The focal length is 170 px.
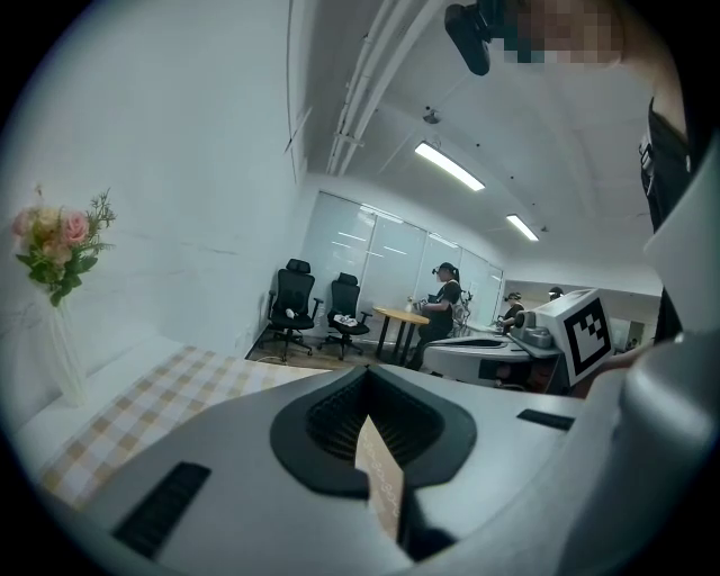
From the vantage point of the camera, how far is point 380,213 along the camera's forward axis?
107.95 inches

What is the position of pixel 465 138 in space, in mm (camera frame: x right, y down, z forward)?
(1375, -1991, 1685)

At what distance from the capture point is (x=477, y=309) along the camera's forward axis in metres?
3.513

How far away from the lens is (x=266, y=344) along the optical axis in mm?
1903

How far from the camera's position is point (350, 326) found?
2217 mm

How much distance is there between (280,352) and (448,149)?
365.4 cm

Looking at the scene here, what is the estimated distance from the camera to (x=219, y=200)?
23.52 inches

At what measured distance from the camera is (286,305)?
207.3 cm

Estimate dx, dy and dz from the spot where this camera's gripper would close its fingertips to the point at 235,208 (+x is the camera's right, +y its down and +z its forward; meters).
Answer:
(-0.728, -0.472, 0.651)

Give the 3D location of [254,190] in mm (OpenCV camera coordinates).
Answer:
(-732, -619, 923)

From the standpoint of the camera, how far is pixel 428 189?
9.680 ft

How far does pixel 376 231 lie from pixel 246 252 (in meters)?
2.071

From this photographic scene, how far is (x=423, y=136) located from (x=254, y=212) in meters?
2.435

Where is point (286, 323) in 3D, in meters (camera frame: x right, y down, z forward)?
(-0.876, 0.445, 1.755)

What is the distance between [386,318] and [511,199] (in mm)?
3343

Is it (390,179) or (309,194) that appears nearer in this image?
(309,194)

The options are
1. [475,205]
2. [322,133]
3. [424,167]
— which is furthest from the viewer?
[475,205]

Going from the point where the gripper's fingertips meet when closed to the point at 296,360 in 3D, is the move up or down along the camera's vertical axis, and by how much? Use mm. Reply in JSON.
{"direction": "down", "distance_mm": 856}

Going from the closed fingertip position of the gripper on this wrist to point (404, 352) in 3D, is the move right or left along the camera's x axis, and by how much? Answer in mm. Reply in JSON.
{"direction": "right", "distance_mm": 574}

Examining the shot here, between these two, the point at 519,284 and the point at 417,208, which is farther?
the point at 519,284

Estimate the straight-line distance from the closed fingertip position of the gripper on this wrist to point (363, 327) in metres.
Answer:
2.244

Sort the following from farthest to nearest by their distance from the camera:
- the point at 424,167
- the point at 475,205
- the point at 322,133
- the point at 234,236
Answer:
the point at 475,205 → the point at 424,167 → the point at 322,133 → the point at 234,236

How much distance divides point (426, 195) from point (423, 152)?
4.171ft

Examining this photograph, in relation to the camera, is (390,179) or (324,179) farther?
(390,179)

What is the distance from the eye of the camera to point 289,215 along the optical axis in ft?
7.020

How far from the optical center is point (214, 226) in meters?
0.614

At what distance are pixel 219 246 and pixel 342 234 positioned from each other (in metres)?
2.024
